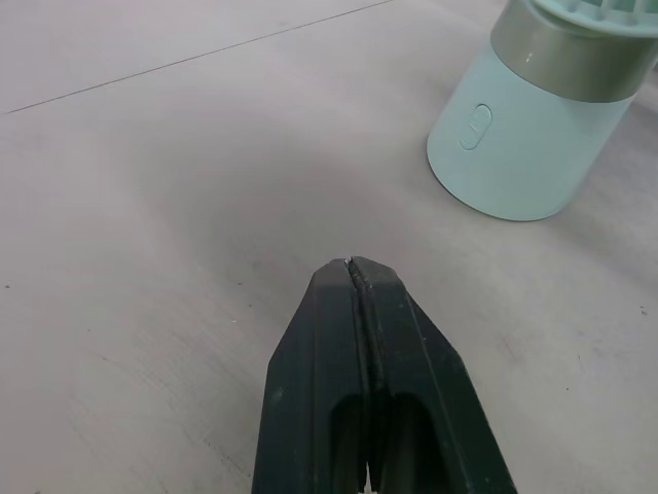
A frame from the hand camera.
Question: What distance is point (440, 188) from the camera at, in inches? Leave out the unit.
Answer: 8.1

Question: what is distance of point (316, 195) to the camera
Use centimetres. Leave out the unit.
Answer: 19.2

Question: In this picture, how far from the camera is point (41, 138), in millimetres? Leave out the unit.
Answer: 198

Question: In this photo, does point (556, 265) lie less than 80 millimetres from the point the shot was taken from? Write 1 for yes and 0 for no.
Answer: 0

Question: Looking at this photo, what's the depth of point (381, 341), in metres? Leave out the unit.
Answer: 0.064

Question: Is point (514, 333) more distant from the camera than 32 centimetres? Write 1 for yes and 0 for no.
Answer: 0

